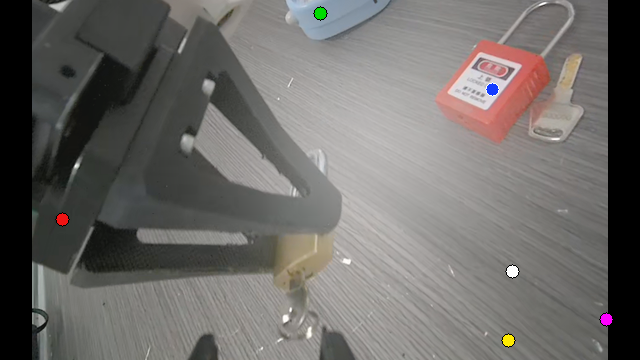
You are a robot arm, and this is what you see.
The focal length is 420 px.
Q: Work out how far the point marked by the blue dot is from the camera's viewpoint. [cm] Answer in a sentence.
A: By my estimate, the point marked by the blue dot is 23.5 centimetres from the camera.
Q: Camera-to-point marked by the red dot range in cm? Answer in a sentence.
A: By my estimate, the point marked by the red dot is 10.2 centimetres from the camera.
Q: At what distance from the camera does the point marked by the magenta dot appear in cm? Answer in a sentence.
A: Relative to the camera, the point marked by the magenta dot sits at a depth of 18.8 centimetres.
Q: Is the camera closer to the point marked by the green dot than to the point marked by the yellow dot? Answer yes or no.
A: No.
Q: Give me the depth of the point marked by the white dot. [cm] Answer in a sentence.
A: The range from the camera to the point marked by the white dot is 21.4 centimetres.
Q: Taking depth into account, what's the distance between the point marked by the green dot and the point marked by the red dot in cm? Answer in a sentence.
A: As the crow flies, the point marked by the green dot to the point marked by the red dot is 28.1 centimetres.
